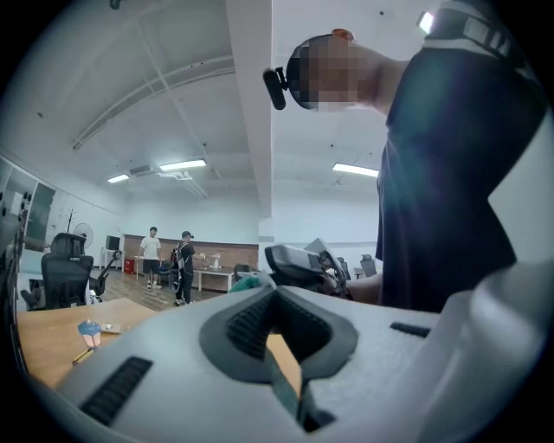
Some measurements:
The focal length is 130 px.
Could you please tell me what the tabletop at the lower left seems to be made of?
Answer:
It seems to be made of light brown wood.
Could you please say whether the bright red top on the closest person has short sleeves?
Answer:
The top is dark, not red
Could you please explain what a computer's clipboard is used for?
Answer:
It temporarily holds copied or cut content so that it can be pasted elsewhere.
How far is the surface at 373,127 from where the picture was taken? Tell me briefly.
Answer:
The depth at the surface at 373,127 is 6.1 ft.
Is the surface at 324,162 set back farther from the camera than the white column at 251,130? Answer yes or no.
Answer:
Yes
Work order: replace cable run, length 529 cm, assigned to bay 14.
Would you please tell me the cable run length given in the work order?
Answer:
The work order gives a cable run length of 529 cm.
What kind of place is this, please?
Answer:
A large, office-like indoor room
